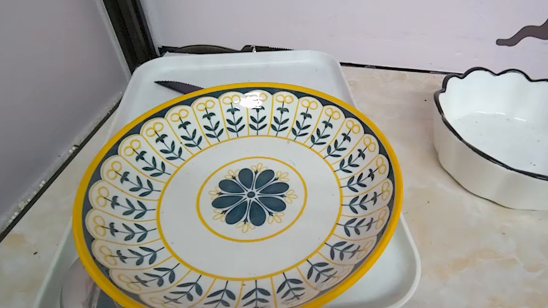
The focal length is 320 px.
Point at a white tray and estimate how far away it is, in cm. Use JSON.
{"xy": [384, 288], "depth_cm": 18.9}
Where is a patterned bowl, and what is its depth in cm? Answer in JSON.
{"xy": [238, 211], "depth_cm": 22.4}
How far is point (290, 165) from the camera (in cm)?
25.1
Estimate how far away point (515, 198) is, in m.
0.23
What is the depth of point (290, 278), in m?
0.18
